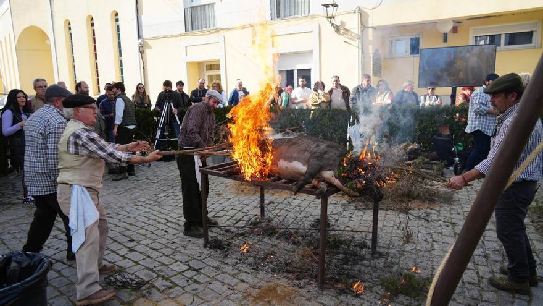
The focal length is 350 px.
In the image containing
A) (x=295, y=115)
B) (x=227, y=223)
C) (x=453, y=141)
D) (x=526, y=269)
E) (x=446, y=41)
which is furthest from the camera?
(x=446, y=41)

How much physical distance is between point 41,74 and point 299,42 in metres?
24.1

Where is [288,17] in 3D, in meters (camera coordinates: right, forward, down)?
(0.72, 14.62, -5.70)

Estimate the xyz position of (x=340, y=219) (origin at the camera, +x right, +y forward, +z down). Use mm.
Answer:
(1213, 6051, 1153)

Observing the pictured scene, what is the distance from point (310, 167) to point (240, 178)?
1049 mm

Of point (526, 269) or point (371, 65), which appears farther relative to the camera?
point (371, 65)

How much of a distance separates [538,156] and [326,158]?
2264mm

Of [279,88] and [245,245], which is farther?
[279,88]

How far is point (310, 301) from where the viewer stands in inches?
146

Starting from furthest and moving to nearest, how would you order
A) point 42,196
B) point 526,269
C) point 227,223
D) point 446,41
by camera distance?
point 446,41
point 227,223
point 42,196
point 526,269

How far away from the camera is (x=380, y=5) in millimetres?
12828

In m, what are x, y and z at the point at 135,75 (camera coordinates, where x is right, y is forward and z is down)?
(-7.75, 19.72, -4.39)

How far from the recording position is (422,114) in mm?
9219

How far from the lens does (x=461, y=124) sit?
29.2 feet

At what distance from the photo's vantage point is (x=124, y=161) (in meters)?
3.75

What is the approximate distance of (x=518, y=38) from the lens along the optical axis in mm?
12312

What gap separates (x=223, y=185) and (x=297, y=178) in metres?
4.33

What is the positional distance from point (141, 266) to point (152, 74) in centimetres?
1641

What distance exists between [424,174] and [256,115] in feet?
7.45

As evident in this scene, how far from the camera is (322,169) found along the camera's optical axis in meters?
4.05

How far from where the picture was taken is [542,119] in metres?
7.83

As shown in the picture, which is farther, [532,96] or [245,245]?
[245,245]

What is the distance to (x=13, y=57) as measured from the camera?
26953mm
